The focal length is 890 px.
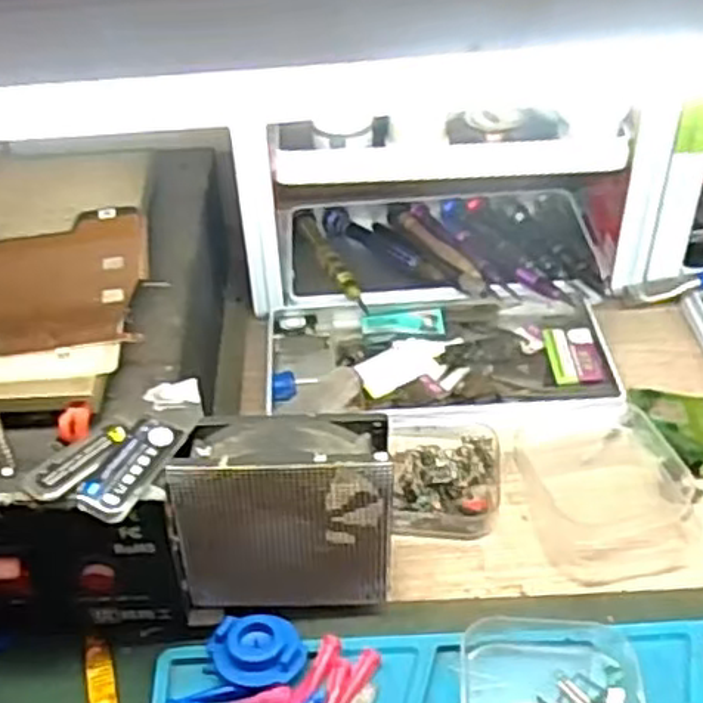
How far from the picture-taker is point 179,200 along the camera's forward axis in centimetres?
41.5

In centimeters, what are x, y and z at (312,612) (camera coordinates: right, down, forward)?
(-1.6, 10.6, 35.6)

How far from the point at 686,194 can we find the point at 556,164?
0.068 m

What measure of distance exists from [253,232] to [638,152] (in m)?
0.200

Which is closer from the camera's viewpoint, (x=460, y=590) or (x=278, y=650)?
(x=278, y=650)

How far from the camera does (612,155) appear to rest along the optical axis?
46.7 cm

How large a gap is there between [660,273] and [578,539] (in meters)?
0.185

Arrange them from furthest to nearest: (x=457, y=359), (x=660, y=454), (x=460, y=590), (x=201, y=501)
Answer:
(x=457, y=359) > (x=660, y=454) > (x=460, y=590) > (x=201, y=501)

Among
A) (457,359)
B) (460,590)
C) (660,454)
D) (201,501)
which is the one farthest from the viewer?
(457,359)

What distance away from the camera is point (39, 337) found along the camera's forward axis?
0.333 m

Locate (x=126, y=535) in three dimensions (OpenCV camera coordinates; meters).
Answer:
(-0.081, 0.066, 0.311)

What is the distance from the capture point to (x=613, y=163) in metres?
0.468

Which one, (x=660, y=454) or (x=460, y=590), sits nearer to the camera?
(x=460, y=590)

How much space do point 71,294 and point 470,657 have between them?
8.26 inches

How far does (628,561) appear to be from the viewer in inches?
14.90

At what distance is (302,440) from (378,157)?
0.220 meters

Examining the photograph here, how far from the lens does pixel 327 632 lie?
34.3 cm

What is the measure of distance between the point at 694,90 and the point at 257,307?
247 mm

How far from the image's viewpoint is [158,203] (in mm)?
411

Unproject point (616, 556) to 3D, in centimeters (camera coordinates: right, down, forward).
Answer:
(11.2, 8.7, 38.0)

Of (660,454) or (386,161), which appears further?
(386,161)

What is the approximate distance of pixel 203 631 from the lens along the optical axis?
1.147 feet

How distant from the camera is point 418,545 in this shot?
15.33 inches
